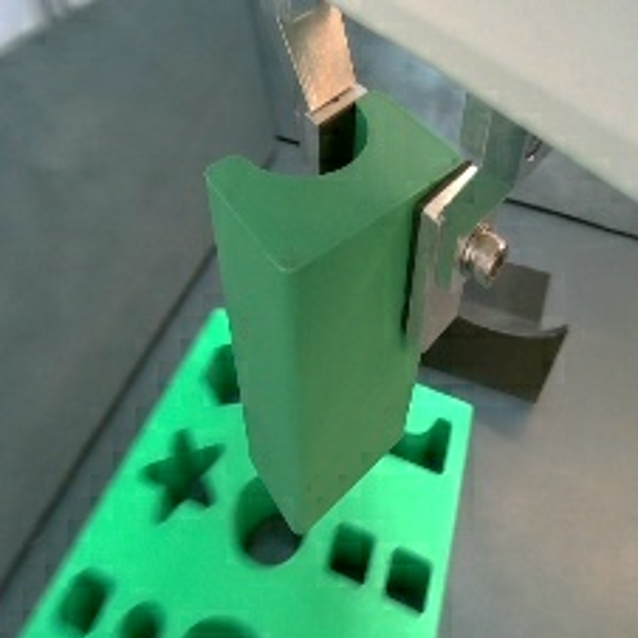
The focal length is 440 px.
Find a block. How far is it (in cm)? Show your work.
Position in the image: (184, 580)
Edge pixels: (105, 494), (438, 620)
Size in pixels = √((438 - 105)² + (620 - 494)²) = 356 px
Physical size ≈ 22.9 cm
Depth = focal length · physical size / size in pixels = 440 · 22.9 / 356 = 28.3 cm
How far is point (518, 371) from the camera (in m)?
0.402
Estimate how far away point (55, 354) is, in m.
0.346
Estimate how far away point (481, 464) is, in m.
0.383
